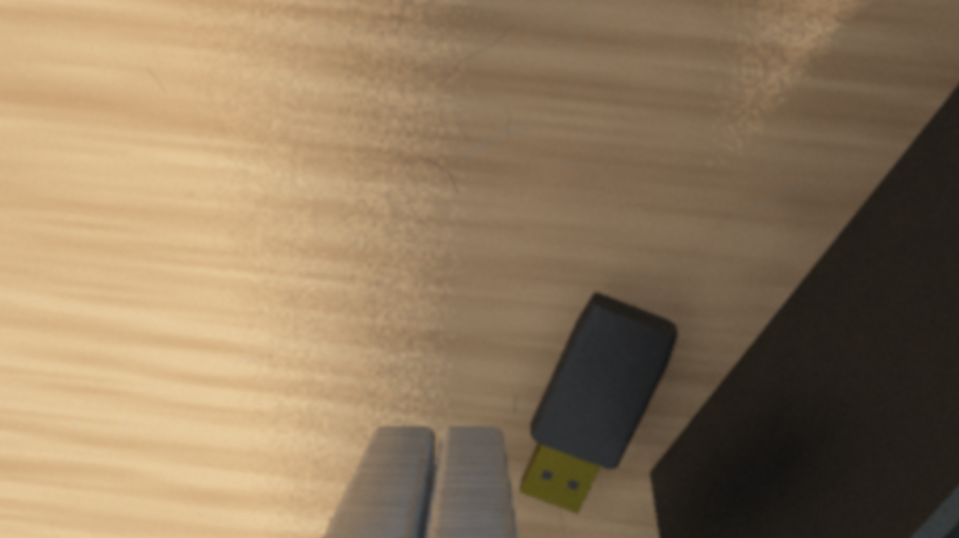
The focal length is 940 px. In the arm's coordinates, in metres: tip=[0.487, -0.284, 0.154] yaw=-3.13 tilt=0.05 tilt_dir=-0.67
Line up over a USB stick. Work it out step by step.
USB stick: pixel (596, 399)
Where the gripper would land: (488, 256)
Gap right in the picture ≈ 0.020 m
Gap up in the picture ≈ -0.024 m
Picture right, in the arm's axes = (cos(yaw), sin(yaw)) = (cos(-3.13), sin(-3.13)) = (-1.000, -0.012)
Picture up, in the arm's axes = (-sin(yaw), cos(yaw)) = (0.012, -1.000)
Move = gap right * picture right + gap up * picture up = 0.020 * (-1.000, -0.012) + (-0.024) * (0.012, -1.000) = (-0.020, 0.024) m
Goal = tip + move = (0.487, -0.284) + (-0.020, 0.024) = (0.467, -0.260) m
Length of the move = sqrt((-0.020)^2 + 0.024^2) = 0.031 m
Already lined up (within 0.02 m)? 0.031 >= 0.02, so no
